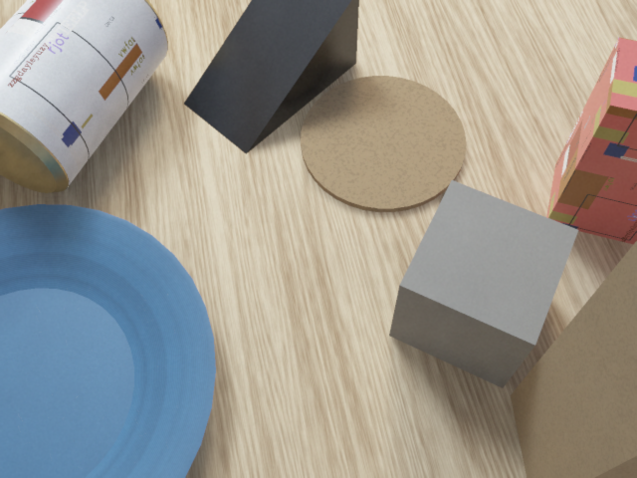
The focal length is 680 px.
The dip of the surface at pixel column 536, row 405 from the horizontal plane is 90 degrees.
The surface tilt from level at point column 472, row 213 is 0 degrees.
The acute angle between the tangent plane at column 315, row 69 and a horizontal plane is 90 degrees.
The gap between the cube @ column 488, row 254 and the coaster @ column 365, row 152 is 2.3 centimeters.
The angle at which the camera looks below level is 61 degrees.
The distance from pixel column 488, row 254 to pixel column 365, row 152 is 11.9 centimeters.
